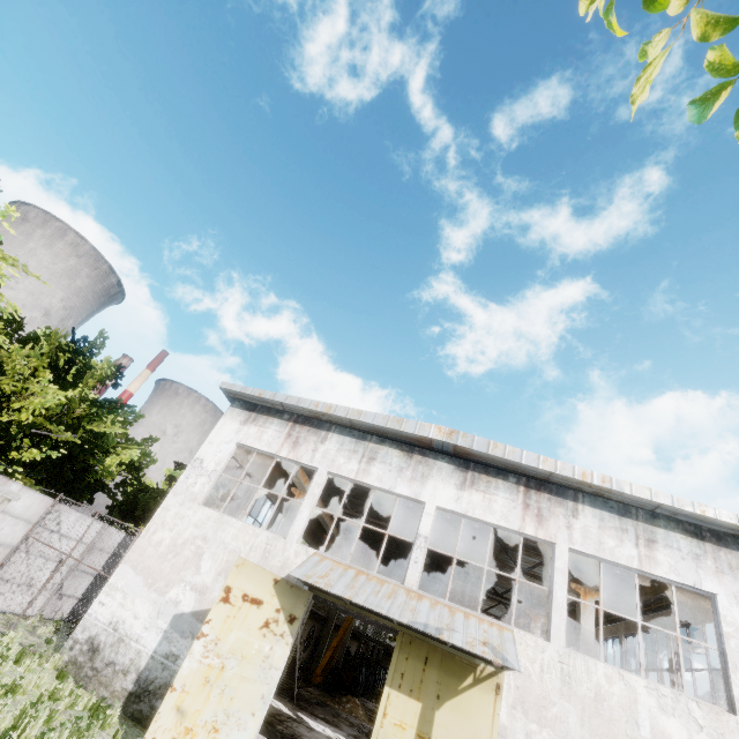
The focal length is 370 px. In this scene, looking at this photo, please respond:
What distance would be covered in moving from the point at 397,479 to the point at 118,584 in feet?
31.9

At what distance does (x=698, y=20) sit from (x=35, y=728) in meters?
12.8

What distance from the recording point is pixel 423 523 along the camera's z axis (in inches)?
480

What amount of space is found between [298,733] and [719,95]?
19067 millimetres

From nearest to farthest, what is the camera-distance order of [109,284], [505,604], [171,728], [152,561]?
[171,728] → [152,561] → [505,604] → [109,284]

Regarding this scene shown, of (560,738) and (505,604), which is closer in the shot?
(560,738)

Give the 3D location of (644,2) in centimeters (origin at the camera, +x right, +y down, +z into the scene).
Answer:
(117, -156, 158)

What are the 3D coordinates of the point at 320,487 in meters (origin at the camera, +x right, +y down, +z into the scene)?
(-1.78, 4.30, 13.43)

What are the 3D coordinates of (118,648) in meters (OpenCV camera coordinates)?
(-7.40, 8.21, 10.88)

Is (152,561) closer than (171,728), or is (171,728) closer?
(171,728)

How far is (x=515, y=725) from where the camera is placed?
9008 mm

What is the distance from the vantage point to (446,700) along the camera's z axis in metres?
9.41

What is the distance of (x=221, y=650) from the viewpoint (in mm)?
9180

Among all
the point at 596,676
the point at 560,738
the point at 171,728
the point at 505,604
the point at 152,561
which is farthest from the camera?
the point at 505,604

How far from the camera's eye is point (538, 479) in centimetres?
1289

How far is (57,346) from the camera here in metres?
14.6

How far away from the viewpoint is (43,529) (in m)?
14.2

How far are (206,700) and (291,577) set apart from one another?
3425mm

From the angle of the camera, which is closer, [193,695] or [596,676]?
[193,695]

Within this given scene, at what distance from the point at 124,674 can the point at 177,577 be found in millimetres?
2528

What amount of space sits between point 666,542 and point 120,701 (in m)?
16.3

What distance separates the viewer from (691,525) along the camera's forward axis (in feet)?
37.1

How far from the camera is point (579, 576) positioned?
577 inches
